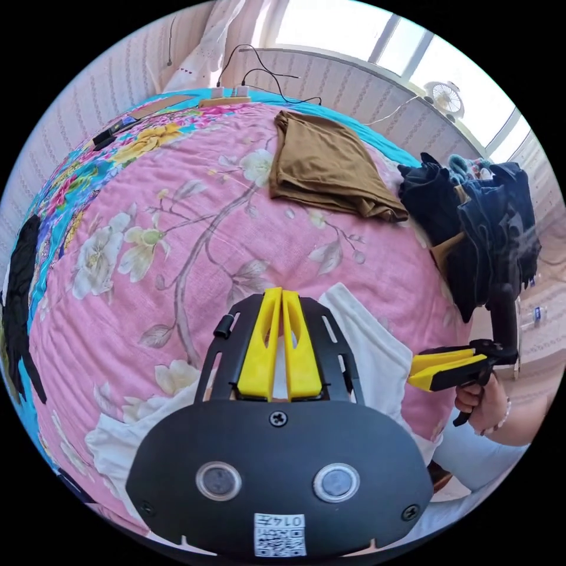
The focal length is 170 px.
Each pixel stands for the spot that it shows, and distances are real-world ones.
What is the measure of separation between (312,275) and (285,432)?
19.7cm

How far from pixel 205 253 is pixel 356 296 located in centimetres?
21.3

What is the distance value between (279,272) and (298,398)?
0.167 m

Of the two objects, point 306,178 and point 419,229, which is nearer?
point 306,178

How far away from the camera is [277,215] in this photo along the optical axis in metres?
0.239

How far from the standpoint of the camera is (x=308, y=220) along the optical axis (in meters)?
0.251

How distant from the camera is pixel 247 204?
9.14 inches

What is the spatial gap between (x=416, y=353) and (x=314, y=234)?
0.260 metres

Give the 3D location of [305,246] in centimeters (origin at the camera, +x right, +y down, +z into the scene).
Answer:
(2.9, -6.1, 23.4)

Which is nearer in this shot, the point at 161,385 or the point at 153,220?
the point at 161,385

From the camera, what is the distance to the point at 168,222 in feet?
0.632

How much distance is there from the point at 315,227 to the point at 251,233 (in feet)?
0.332

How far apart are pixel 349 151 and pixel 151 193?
17.98 inches

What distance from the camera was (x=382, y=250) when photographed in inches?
10.39

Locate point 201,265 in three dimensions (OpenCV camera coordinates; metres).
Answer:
(-0.103, -0.029, 0.189)

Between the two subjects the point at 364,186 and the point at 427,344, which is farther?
the point at 364,186

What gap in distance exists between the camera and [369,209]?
0.849 ft

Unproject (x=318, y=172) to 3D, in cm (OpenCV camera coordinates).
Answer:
(6.0, -21.3, 25.7)

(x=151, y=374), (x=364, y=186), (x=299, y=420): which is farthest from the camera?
(x=364, y=186)

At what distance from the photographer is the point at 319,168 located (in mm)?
259

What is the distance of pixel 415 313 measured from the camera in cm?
23.6

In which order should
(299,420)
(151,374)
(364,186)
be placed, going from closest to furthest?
1. (299,420)
2. (151,374)
3. (364,186)

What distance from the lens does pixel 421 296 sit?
251 millimetres
